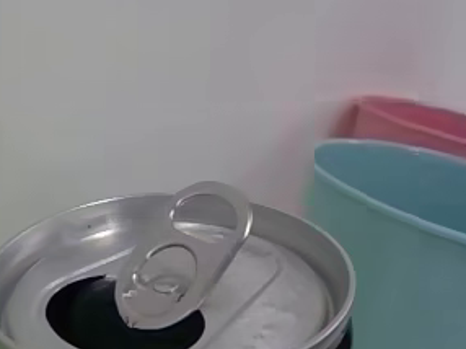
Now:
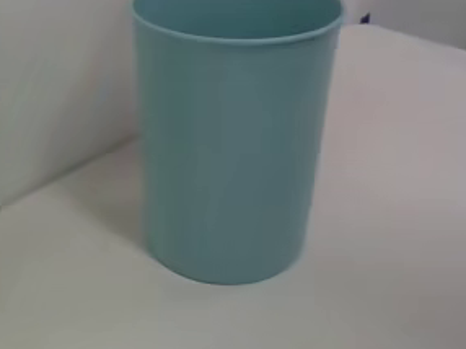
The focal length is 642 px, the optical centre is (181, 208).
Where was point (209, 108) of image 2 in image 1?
[421, 340]
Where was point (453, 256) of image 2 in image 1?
out of view
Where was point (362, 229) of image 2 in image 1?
out of view
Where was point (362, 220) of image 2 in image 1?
out of view
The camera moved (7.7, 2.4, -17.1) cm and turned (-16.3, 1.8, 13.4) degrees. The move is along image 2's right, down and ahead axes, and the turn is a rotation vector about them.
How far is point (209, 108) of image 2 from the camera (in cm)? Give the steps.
Same point in image 1: (421, 340)
Lens distortion: small
Corrected for the turn = (421, 340) rotated by (16.3, -1.8, -13.4) degrees = (400, 101)
Parallax in x = 400 - 209 = 191 px
Pixels from centre = 400 - 181 = 219 px
Depth = (focal length * move right - pixels from centre * move ahead) / parallax = (642 * 7.7 - 219 * (-17.1)) / 191 = (4943.4 - (-3744.9)) / 191 = 8688.3 / 191 = 45.5 cm
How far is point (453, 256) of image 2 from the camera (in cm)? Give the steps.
Same point in image 1: out of view, so can't triangulate
Depth ~ 57.7 cm
